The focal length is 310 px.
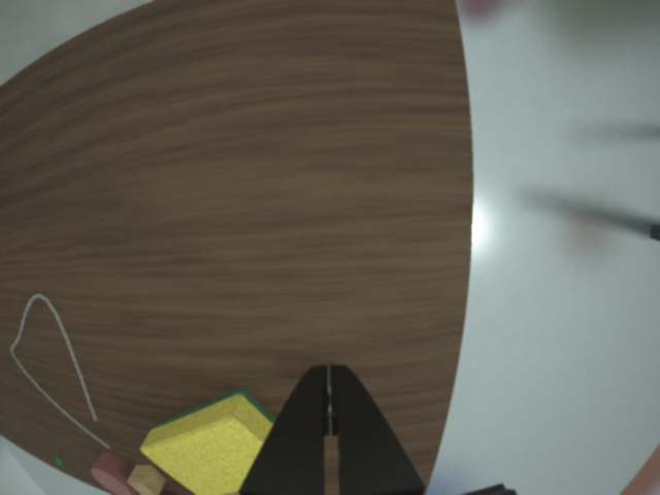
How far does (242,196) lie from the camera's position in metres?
0.16

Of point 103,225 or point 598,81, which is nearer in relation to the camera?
point 103,225

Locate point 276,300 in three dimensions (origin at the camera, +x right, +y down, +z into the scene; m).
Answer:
(-0.031, 0.031, 0.172)

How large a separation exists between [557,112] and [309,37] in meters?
1.28

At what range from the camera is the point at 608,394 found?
4.307 feet

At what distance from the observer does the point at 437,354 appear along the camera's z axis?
182mm

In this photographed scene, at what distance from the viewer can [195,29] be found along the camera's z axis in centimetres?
13.2

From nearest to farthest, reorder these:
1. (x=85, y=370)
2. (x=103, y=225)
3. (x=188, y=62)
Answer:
1. (x=188, y=62)
2. (x=103, y=225)
3. (x=85, y=370)

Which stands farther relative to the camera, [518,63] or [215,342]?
[518,63]

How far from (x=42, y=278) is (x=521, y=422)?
200.3cm

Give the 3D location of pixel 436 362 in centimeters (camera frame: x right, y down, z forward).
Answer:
(7.0, 7.6, 18.4)

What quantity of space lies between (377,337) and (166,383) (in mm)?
159

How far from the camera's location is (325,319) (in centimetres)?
17.5

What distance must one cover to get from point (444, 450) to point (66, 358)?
1.76 meters

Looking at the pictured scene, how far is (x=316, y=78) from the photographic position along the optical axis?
14.1 cm

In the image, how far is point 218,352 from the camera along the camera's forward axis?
0.596ft

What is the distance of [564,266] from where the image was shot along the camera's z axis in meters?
1.07
